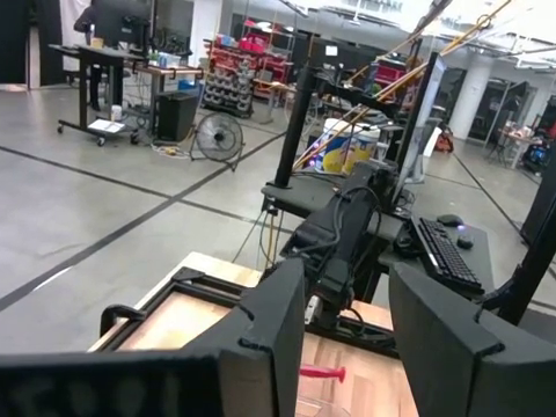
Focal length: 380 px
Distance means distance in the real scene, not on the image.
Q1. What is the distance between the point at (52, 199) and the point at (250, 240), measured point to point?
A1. 147.1 cm.

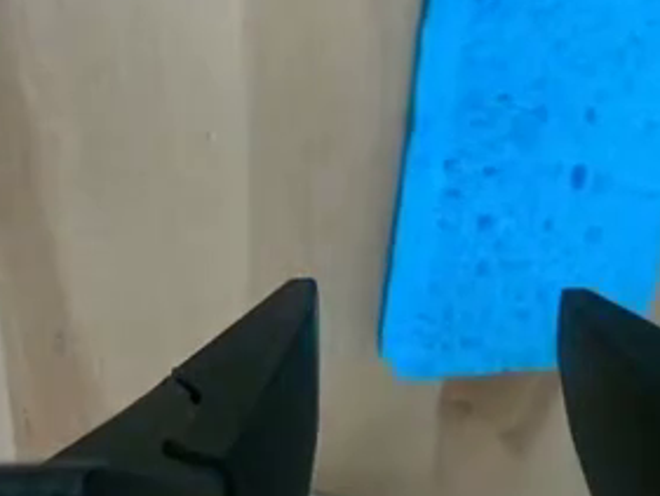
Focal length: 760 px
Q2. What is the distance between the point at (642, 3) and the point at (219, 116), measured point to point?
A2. 8.7 cm.

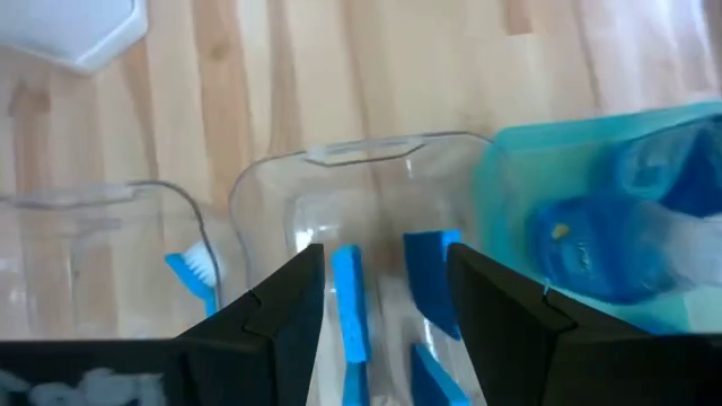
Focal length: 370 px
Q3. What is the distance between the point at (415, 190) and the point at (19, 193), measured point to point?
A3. 34.7 cm.

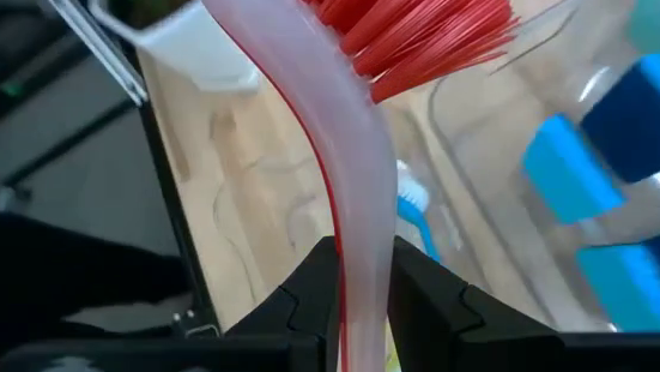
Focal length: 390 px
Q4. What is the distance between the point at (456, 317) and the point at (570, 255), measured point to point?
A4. 30.7 cm.

